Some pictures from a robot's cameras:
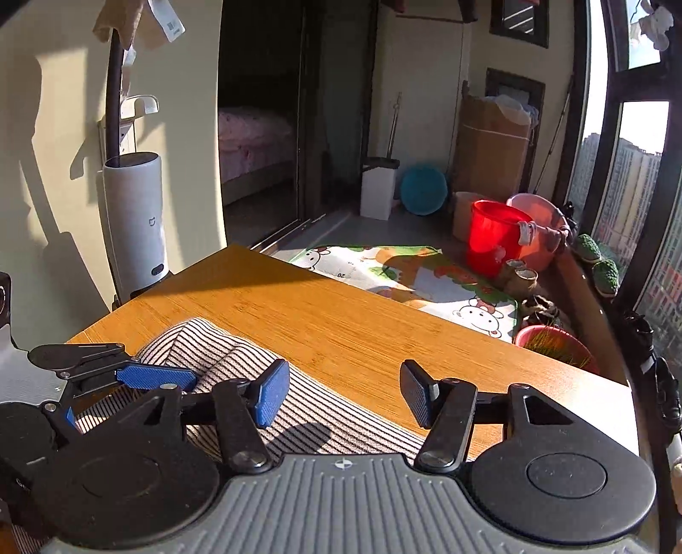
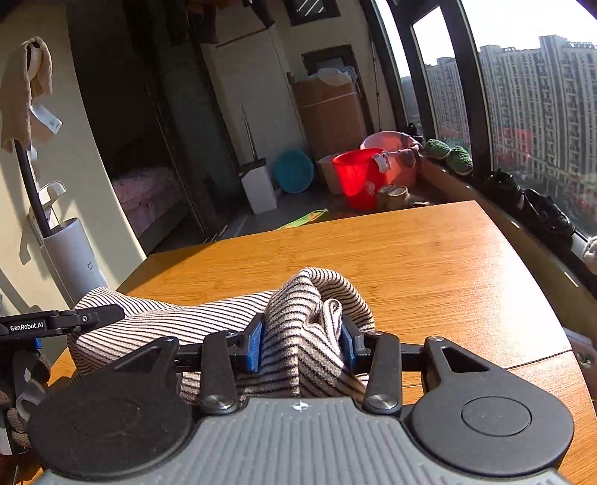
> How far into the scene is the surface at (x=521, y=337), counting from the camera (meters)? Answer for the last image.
It's about 0.15 m away.
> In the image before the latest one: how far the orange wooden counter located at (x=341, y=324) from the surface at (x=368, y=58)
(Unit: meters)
2.34 m
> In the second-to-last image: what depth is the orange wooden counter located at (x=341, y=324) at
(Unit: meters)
About 0.34 m.
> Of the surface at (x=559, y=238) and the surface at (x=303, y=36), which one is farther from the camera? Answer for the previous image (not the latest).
The farther one is the surface at (x=559, y=238).
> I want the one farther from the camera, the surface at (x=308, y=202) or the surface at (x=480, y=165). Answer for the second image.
I think the surface at (x=308, y=202).
